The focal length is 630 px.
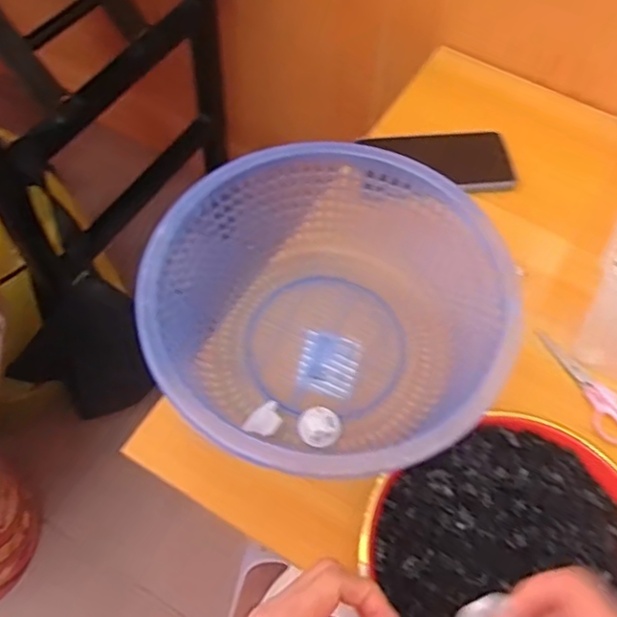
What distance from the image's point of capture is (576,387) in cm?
53.7

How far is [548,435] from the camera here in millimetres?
490

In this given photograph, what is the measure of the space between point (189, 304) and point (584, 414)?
344 millimetres

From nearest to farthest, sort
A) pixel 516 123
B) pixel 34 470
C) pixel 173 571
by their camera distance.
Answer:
1. pixel 516 123
2. pixel 34 470
3. pixel 173 571

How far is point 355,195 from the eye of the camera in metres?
0.56

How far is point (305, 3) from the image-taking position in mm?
820

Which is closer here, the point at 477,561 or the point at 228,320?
the point at 477,561

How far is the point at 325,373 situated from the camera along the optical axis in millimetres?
540

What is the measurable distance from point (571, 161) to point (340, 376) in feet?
1.12

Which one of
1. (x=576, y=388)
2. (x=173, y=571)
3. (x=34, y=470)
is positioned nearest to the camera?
(x=576, y=388)

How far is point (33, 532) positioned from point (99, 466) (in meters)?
0.12

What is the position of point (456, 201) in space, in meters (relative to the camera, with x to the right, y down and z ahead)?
(0.122, -0.088, 0.511)

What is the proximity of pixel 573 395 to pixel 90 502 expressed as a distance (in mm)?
742

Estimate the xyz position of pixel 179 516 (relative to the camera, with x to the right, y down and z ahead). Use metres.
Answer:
(-0.215, 0.347, 1.058)

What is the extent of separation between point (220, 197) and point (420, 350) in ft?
0.71

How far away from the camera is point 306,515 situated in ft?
1.63

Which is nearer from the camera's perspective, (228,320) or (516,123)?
(228,320)

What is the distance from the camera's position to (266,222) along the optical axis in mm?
571

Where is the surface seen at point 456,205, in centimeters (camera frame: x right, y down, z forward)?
(12.2, -8.5, 51.0)

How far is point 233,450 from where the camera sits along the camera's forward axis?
0.42m

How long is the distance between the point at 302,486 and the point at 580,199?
0.40 meters

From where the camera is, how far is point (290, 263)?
0.59 m

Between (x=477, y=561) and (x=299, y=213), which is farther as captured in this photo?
(x=299, y=213)
